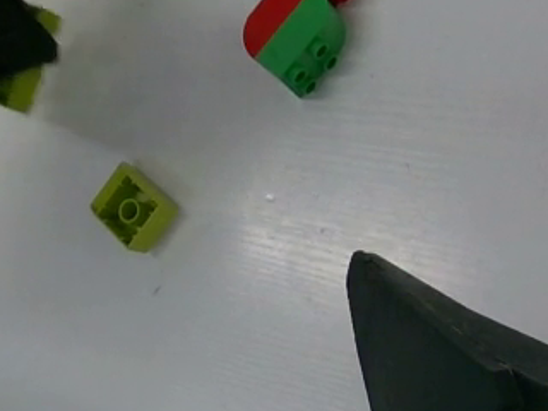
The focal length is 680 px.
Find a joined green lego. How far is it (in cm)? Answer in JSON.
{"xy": [132, 204], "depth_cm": 37.5}
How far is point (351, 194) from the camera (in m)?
0.332
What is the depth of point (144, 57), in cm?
41.4
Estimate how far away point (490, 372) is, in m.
0.082
